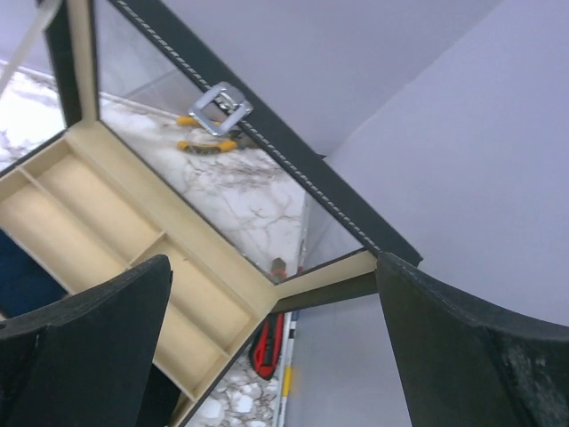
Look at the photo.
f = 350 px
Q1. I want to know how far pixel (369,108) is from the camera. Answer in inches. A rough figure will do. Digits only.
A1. 18

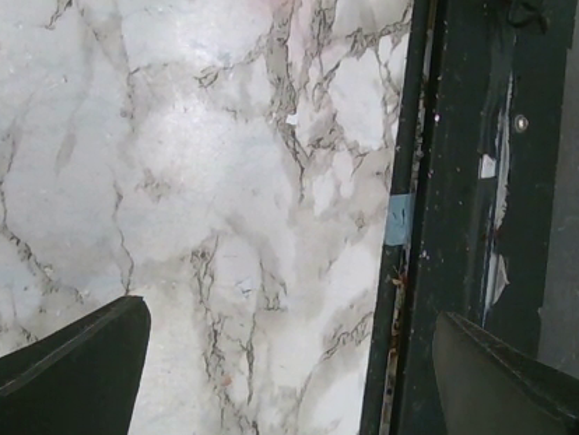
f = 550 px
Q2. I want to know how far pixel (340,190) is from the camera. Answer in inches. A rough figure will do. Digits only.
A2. 12

